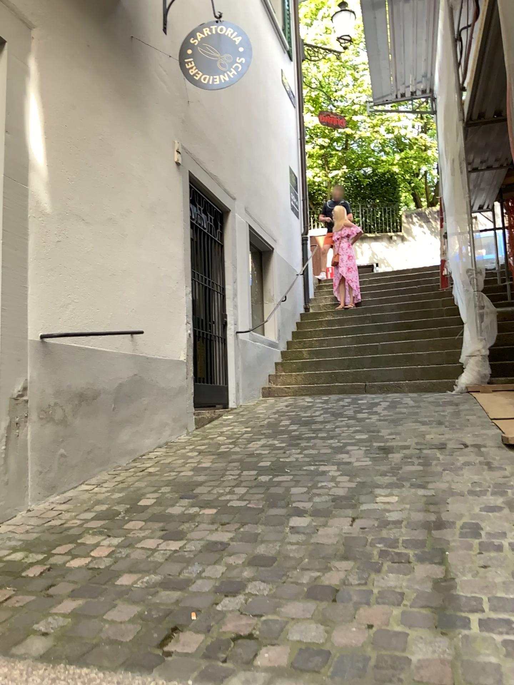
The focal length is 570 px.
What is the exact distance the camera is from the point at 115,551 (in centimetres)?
218

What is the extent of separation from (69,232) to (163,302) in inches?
45.9

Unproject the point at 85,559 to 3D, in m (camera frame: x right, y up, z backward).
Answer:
(-0.64, -0.81, -2.12)

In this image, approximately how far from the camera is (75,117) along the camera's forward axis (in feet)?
11.4

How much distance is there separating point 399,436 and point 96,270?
224cm

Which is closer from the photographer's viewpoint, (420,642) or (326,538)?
(420,642)

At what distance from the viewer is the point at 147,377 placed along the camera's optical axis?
13.5ft

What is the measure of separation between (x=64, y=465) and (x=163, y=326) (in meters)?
1.52

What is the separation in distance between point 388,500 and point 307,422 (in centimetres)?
215

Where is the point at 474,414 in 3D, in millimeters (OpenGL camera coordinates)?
(1643, -565, -4348)

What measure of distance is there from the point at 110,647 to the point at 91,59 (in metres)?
3.50

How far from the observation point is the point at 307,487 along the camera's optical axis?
2.83m

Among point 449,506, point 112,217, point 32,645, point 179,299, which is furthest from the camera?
point 179,299

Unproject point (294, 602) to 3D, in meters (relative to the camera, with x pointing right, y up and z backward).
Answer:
(0.11, -0.76, -1.66)

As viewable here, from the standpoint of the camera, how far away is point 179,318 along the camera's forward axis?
467 cm

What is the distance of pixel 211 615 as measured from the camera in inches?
63.8

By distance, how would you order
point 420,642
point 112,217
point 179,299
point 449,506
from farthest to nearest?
point 179,299 > point 112,217 > point 449,506 > point 420,642

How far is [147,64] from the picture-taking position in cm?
443

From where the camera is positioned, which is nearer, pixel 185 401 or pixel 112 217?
pixel 112 217

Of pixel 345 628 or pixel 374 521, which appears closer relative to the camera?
pixel 345 628

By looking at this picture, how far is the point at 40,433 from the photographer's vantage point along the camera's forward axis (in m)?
2.98

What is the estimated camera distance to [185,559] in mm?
2047

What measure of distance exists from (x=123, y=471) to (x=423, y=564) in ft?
7.01
